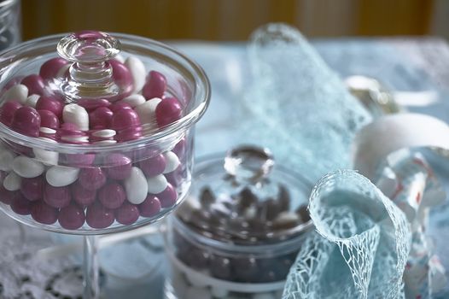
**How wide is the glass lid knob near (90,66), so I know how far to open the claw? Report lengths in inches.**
1.6 in.

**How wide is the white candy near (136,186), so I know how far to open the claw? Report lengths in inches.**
0.5 in.

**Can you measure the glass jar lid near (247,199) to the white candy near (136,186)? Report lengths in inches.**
6.2 in.

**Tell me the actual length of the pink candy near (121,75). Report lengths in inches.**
0.9 in.

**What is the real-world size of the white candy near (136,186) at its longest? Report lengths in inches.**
0.8 in.

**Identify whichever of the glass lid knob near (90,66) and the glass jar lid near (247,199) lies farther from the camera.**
The glass jar lid.

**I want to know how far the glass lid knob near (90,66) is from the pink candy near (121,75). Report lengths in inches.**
0.9 in.

